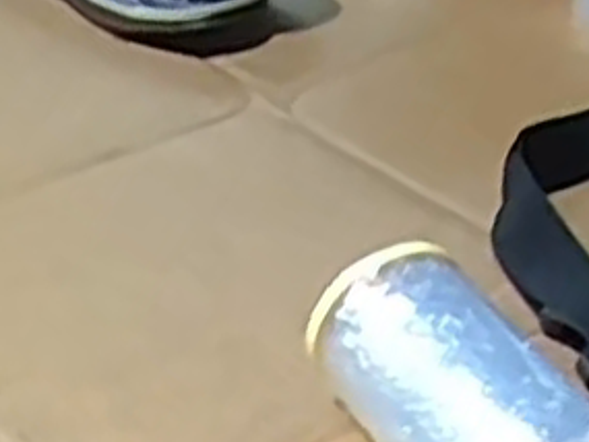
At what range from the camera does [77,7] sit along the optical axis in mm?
825

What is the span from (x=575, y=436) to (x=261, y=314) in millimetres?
189

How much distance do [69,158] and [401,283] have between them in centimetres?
27.5

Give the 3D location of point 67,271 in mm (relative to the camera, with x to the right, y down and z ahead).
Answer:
(-99, 22, 609)

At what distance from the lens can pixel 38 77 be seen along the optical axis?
77.5cm

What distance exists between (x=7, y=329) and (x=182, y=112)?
0.658ft

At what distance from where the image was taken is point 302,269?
61.1cm

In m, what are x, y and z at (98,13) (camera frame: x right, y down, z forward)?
(-0.115, -0.122, 0.815)

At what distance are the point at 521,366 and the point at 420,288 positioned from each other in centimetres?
5.1

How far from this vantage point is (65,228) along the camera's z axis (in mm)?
639

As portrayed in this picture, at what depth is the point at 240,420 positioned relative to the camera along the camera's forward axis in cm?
51.5

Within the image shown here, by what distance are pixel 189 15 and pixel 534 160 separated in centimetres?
25.0

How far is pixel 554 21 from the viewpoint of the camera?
0.808 meters

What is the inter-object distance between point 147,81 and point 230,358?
0.813 feet

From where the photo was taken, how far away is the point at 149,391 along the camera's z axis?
21.17 inches

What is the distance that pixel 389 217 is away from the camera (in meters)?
0.646

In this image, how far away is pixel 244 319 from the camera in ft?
1.907

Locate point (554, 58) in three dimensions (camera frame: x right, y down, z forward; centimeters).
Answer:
(14.6, -9.1, 76.6)
